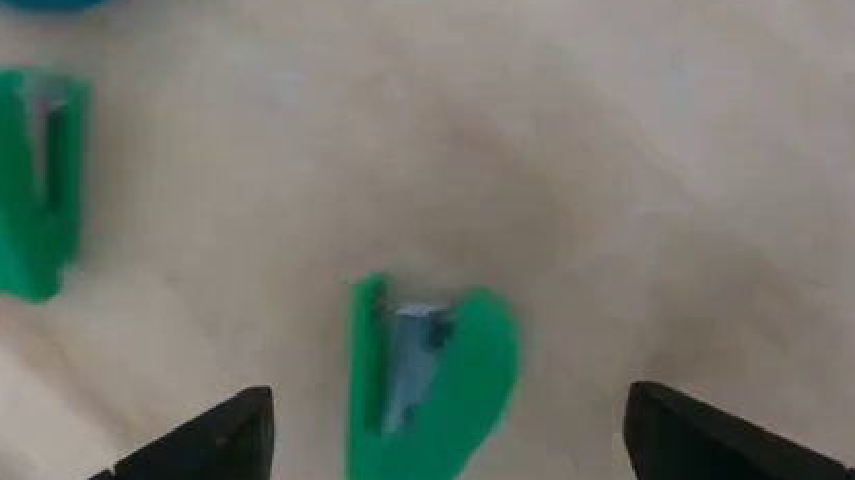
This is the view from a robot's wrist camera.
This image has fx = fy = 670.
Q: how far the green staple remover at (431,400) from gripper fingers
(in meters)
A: Close to 0.003 meters.
